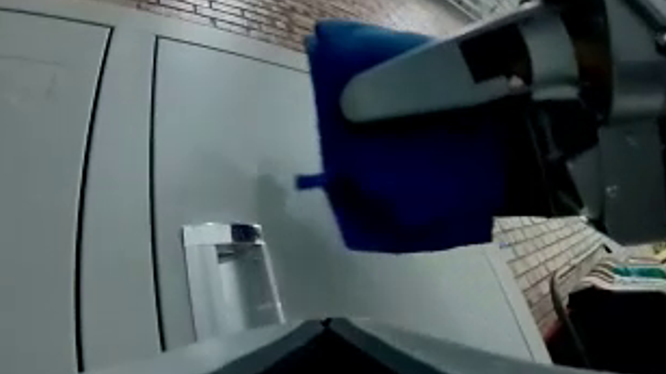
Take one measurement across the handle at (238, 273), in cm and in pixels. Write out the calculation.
True span ≈ 3.9 cm
Opposite edges: (187, 284), (268, 267)
Span in the image = √((268 − 187)² + (284 − 267)²) = 83 px
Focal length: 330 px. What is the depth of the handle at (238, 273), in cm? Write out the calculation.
Distance = focal length × true span / span in the image = 330 × 3.9 / 83 = 15.5 cm
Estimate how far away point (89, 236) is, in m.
0.12
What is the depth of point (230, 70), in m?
0.23
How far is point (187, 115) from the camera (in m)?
0.19
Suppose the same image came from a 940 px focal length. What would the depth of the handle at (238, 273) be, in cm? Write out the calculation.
Distance = focal length × true span / span in the image = 940 × 3.9 / 83 = 44.2 cm
